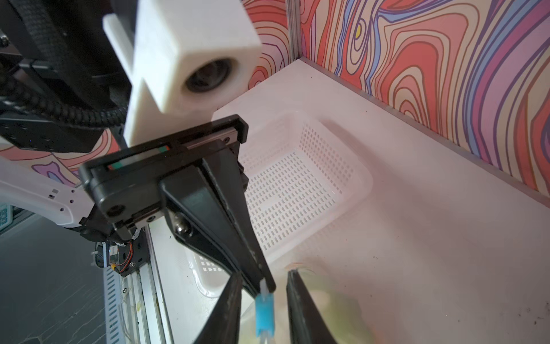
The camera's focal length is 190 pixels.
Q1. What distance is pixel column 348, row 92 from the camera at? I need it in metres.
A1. 0.614

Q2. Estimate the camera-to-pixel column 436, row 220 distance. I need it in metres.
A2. 0.378

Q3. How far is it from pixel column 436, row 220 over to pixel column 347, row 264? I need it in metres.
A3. 0.195

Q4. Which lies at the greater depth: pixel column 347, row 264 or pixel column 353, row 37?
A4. pixel column 353, row 37

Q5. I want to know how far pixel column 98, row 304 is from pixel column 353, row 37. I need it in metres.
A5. 0.920

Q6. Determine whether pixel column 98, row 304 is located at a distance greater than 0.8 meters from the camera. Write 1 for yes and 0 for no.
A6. 0

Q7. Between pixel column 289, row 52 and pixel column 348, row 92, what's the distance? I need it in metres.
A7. 0.318

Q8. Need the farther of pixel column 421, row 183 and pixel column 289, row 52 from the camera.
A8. pixel column 289, row 52

